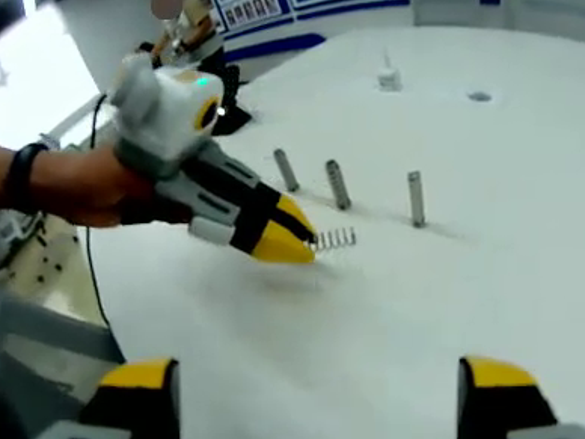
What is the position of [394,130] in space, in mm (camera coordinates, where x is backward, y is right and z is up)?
(-423, 144, 128)

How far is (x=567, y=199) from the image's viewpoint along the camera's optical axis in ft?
0.749

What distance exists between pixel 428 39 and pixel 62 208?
0.932m

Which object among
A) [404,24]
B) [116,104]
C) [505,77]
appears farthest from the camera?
[404,24]

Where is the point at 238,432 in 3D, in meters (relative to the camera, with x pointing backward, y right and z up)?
(-0.196, -0.044, -0.159)

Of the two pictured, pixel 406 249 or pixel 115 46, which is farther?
pixel 115 46

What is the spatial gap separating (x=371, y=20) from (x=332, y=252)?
248.6 cm

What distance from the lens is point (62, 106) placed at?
3.161 m

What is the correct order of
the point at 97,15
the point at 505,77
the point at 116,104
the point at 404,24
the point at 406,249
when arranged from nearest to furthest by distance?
the point at 116,104 < the point at 406,249 < the point at 505,77 < the point at 404,24 < the point at 97,15

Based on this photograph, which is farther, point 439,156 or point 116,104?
point 439,156

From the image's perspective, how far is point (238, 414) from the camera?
20.8 centimetres

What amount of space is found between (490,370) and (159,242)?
424 mm

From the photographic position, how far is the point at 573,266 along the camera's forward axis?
0.601ft

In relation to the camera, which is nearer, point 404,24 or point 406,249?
point 406,249

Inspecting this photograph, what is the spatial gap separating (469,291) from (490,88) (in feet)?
1.345

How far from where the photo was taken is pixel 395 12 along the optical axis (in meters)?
1.917

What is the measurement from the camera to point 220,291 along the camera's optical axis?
1.021ft

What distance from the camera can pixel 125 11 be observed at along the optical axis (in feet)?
10.843

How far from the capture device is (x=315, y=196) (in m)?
0.371

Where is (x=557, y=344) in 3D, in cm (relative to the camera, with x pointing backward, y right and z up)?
(-15.1, 18.3, -9.1)

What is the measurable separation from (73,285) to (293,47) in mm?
2914

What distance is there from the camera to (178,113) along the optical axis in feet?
0.611

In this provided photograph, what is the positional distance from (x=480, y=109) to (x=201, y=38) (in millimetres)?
2340
